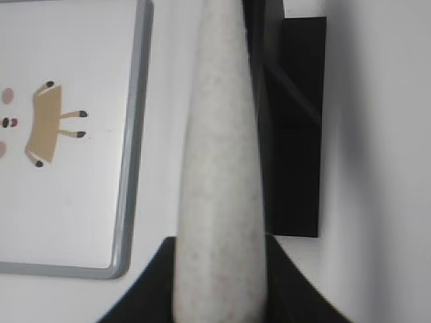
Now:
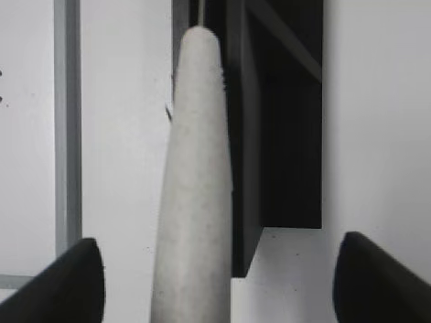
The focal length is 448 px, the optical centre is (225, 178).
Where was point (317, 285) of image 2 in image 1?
[315, 284]
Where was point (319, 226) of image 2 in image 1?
[316, 234]
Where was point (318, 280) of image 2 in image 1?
[316, 279]
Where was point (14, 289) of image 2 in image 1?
[77, 278]
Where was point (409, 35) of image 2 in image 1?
[385, 97]
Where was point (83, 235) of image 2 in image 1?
[135, 238]
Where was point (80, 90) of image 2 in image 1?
[142, 129]
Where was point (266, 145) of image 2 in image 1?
[278, 172]
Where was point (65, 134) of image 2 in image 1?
[129, 160]
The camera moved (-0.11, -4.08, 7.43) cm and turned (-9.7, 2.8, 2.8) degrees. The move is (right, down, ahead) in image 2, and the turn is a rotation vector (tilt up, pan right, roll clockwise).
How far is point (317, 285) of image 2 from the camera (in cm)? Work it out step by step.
In image 1: (315, 284)
Lens distortion: small
Corrected for the turn = (315, 284) rotated by (9.7, -2.8, -2.8) degrees = (294, 202)
Disparity in y = 202 - 285 = -83 px
Pixels from centre = 202 - 178 = 24 px
Depth = (focal length × move down - pixels from centre × move ahead) / disparity = (448 × (-4.08) - 24 × 7.43) / (-83) = (-1827.84 - 178.32) / (-83) = -2006.16 / (-83) = 24.2 cm
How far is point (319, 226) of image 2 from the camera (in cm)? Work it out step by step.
In image 1: (316, 234)
Lens distortion: small
Corrected for the turn = (316, 234) rotated by (9.7, -2.8, -2.8) degrees = (294, 154)
Disparity in y = 154 - 226 = -72 px
Pixels from centre = 154 - 178 = -24 px
Depth = (focal length × move down - pixels from centre × move ahead) / disparity = (448 × (-4.08) - (-24) × 7.43) / (-72) = (-1827.84 - (-178.32)) / (-72) = -1649.52 / (-72) = 22.9 cm
